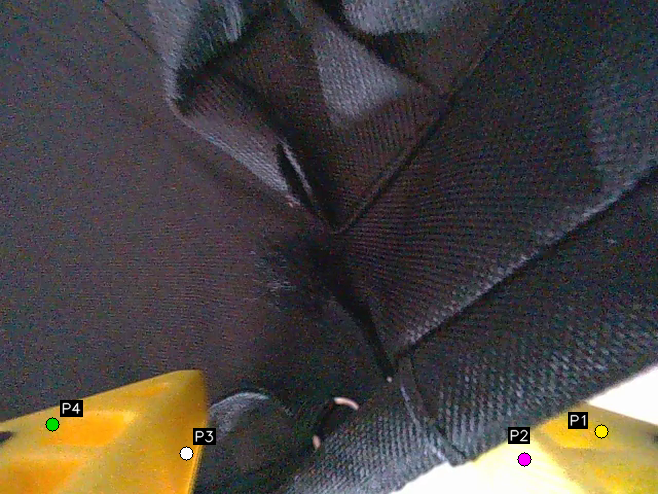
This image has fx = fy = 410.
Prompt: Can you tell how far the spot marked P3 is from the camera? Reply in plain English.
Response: Roughly 8.1 cm from the viewpoint.

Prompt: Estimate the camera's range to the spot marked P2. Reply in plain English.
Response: 6.3 cm from the camera.

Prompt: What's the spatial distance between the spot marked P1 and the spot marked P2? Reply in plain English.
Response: I'd say 1.5 cm.

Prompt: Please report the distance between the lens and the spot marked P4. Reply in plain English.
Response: Roughly 6.7 cm.

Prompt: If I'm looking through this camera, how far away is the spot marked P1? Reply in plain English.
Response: Maybe 6.6 cm.

